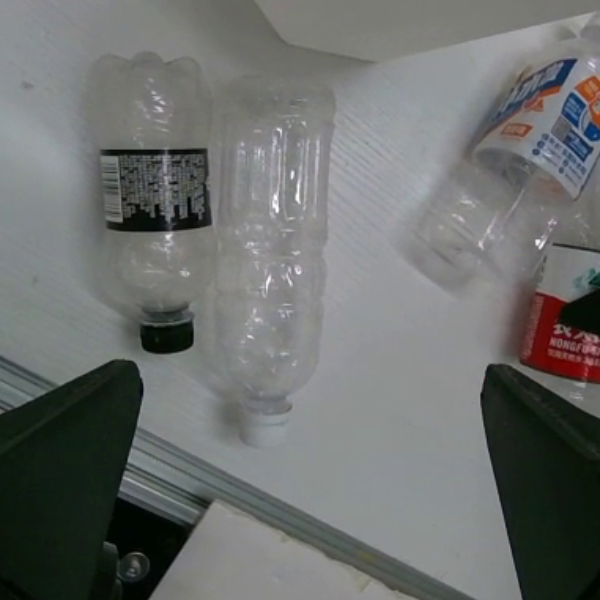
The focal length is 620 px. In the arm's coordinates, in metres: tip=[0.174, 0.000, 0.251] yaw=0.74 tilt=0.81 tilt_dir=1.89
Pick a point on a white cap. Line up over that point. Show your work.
White cap: pixel (263, 430)
Where the gripper would land: (175, 282)
Gap right in the picture ≈ 0.049 m
Gap up in the picture ≈ -0.091 m
Picture right, in the arm's axes = (cos(yaw), sin(yaw)) = (cos(0.74), sin(0.74)) = (0.738, 0.674)
Picture up, in the arm's axes = (-sin(yaw), cos(yaw)) = (-0.674, 0.738)
Move = gap right · picture right + gap up · picture up = 0.049 · (0.738, 0.674) + (-0.091) · (-0.674, 0.738) = (0.097, -0.034) m
New position = tip + move = (0.174, 0.000) + (0.097, -0.034) = (0.271, -0.034) m
Length of the move = √(0.097² + (-0.034)²) = 0.103 m
Already lined up (within 0.02 m)? 0.103 ≥ 0.02, so no
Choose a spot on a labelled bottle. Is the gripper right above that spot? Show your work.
Labelled bottle: pixel (150, 104)
Where the gripper would land: (175, 282)
Gap right in the picture ≈ -0.010 m
Gap up in the picture ≈ 0.089 m
Picture right, in the arm's axes = (cos(yaw), sin(yaw)) = (cos(0.74), sin(0.74)) = (0.738, 0.674)
Picture up, in the arm's axes = (-sin(yaw), cos(yaw)) = (-0.674, 0.738)
Move = gap right · picture right + gap up · picture up = -0.010 · (0.738, 0.674) + 0.089 · (-0.674, 0.738) = (-0.067, 0.059) m
New position = tip + move = (0.174, 0.000) + (-0.067, 0.059) = (0.107, 0.059) m
Length of the move = √((-0.067)² + 0.059²) = 0.089 m
Lined up (within 0.02 m)? 0.089 ≥ 0.02, so no
